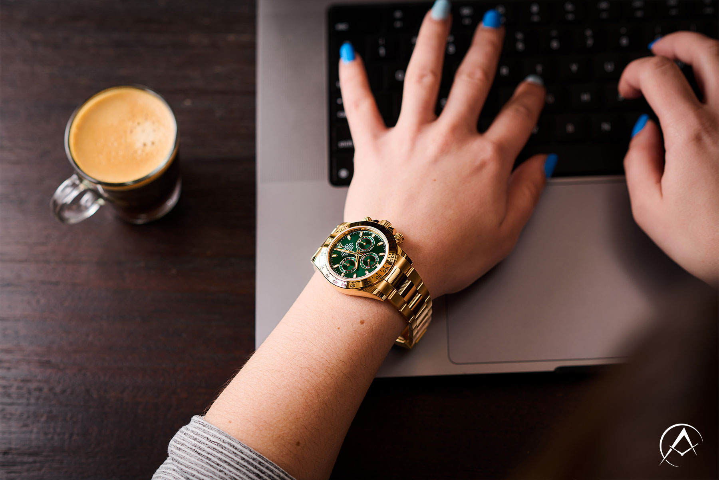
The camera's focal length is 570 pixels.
[INFO] the glass coffee mug real width: 6.7 cm
[INFO] the gold wristwatch est. width: 3.4 cm
[INFO] width across the green watch dial: 2.8 cm
[INFO] the black keyboard key seen at 354,20 end-to-end length: 3.0 cm
[INFO] shallower of the black keyboard key seen at 354,20 and the gold wristwatch: The gold wristwatch
[INFO] the green watch dial camera depth: 25.8 cm
